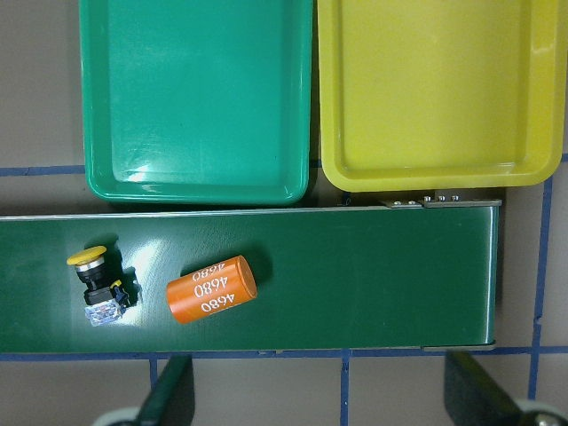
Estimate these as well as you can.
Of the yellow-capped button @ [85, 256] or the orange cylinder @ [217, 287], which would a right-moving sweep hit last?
the orange cylinder
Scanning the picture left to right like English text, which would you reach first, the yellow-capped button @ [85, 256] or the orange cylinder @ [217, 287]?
the yellow-capped button
